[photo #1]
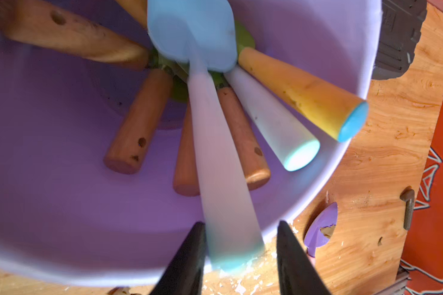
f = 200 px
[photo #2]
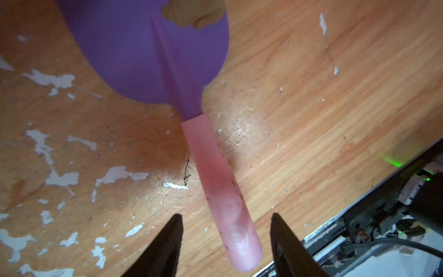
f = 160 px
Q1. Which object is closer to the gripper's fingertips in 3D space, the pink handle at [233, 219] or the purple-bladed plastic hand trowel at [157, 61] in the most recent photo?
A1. The pink handle.

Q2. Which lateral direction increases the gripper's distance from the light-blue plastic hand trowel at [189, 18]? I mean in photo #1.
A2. Right.

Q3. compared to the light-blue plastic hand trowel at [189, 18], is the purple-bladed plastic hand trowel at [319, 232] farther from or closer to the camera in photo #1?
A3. Farther.

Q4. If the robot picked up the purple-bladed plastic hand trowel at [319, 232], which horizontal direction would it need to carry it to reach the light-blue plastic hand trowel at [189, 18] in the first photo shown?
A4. Left.

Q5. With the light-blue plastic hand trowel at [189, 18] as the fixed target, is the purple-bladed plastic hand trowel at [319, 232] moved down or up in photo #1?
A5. Up.

